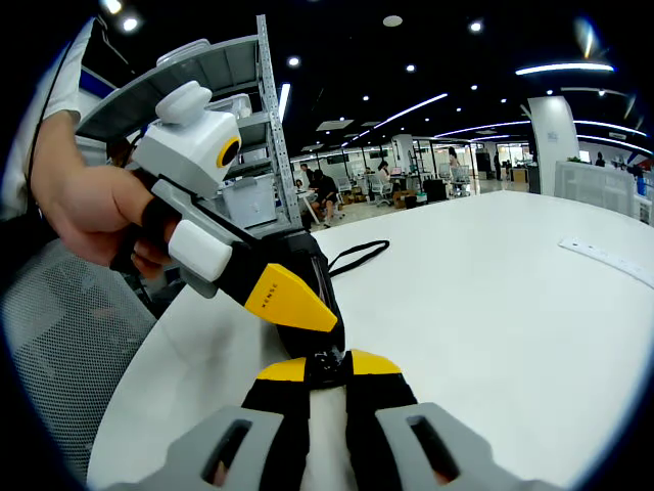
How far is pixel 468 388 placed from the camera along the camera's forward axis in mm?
84

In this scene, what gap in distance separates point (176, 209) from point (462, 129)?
7.016m

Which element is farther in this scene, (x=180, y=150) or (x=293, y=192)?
(x=293, y=192)

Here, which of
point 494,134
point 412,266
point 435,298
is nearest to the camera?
point 435,298

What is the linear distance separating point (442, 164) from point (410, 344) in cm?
600.6

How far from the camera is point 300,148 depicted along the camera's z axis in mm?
5321

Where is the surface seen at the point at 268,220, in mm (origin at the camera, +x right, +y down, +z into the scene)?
(-342, -176, 1141)

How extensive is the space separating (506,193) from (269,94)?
110.3cm

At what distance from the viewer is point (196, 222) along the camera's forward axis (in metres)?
0.103

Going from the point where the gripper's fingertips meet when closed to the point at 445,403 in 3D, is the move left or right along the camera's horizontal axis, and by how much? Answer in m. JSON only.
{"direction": "right", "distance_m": 0.057}

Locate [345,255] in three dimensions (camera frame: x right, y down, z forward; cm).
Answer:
(2.4, 0.4, 33.3)

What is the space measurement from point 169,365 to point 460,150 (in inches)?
278.54

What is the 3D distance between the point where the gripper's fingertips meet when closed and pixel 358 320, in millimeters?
53

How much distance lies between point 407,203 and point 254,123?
3.896 metres

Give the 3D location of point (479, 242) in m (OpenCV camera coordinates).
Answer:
(0.222, -0.014, 0.265)

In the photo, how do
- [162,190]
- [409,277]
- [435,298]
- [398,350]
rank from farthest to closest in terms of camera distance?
[409,277] → [435,298] → [398,350] → [162,190]

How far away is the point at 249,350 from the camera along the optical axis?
158 mm

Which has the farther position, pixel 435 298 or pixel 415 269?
pixel 415 269

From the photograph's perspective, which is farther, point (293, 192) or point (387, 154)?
point (387, 154)

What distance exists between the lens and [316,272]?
14.3 centimetres

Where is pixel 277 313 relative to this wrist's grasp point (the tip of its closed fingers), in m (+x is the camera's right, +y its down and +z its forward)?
(-0.034, -0.027, -0.009)

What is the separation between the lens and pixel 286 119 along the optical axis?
4136mm

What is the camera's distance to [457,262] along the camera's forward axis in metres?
0.229

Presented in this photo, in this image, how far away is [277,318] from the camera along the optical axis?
11.7 cm

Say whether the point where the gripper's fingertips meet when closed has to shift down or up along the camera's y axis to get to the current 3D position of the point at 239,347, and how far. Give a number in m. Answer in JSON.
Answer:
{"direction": "down", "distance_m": 0.021}

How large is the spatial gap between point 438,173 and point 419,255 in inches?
222.28

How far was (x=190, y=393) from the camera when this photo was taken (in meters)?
0.110
